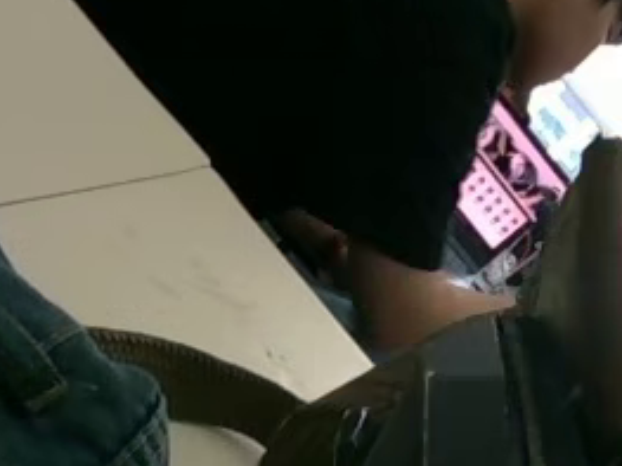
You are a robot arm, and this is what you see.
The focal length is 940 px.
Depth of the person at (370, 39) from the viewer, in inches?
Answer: 34.5 in
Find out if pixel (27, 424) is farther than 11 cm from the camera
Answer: Yep
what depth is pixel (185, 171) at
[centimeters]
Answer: 58.8 cm
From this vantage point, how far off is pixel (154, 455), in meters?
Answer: 0.274 m
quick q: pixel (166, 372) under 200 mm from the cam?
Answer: Nope
